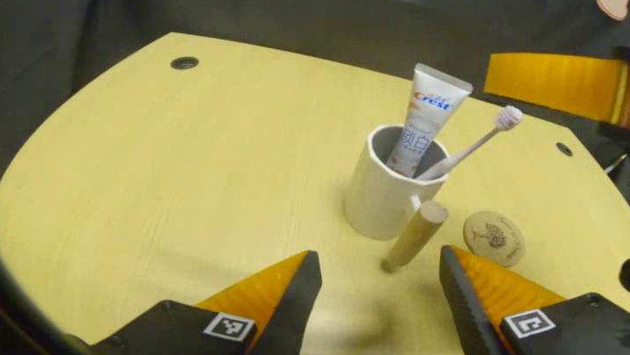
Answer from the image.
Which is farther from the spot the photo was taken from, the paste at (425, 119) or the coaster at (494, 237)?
The coaster.
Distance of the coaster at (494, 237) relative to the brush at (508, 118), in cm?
Around 21.3 centimeters.
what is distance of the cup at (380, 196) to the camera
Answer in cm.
Around 23.4 centimeters.
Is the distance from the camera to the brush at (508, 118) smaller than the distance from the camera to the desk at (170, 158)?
Yes.
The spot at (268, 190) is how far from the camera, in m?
Around 0.307 meters.
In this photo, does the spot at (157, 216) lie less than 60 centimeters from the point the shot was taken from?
Yes.
